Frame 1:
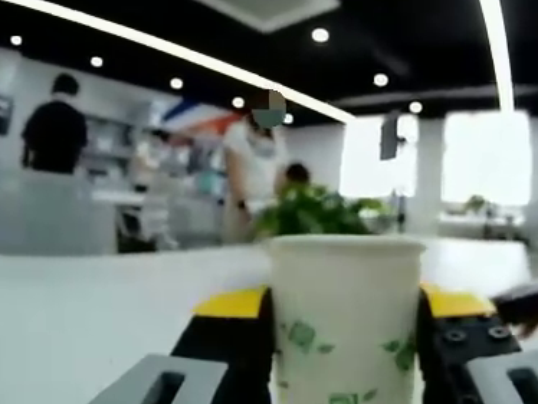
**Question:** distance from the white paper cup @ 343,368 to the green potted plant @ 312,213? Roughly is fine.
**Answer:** I get 0.6 m.

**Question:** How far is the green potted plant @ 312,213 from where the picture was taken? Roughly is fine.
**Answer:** The green potted plant @ 312,213 sits about 0.7 m away.

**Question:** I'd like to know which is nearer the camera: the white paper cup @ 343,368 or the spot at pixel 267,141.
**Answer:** The white paper cup @ 343,368, it seems.

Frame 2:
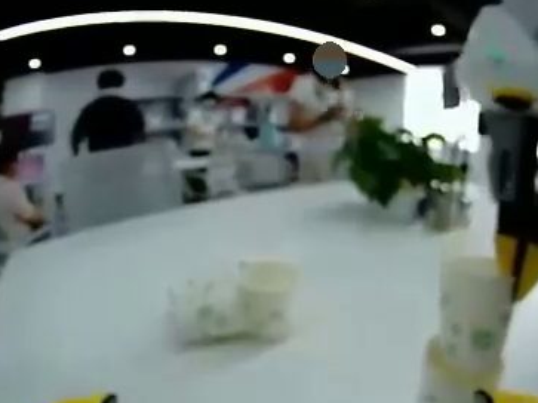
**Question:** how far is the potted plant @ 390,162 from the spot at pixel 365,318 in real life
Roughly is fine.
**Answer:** Somewhere around 0.5 m.

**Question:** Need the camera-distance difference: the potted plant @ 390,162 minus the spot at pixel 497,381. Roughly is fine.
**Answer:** Depth difference is 0.6 m.

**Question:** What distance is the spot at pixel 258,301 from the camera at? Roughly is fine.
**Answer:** The camera is 0.3 m from the spot at pixel 258,301.

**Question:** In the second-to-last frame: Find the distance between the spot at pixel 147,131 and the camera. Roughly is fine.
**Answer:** About 4.9 m.

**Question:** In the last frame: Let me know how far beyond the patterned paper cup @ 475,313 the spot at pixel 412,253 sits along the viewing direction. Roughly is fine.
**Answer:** 0.5 m, approximately.

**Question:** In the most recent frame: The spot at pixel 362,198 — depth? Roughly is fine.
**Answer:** About 1.2 m from the camera.

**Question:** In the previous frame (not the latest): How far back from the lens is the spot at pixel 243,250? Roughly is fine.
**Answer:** 1.3 m or so.

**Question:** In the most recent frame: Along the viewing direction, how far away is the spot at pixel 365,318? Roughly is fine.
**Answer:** The depth is 0.4 m.

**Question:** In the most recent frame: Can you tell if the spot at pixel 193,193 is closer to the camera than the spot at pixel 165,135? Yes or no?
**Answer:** yes

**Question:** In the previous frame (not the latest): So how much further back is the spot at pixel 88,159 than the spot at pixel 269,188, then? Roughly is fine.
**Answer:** The spot at pixel 88,159 is 2.6 m farther back.

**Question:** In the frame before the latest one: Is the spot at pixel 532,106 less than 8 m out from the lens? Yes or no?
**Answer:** yes

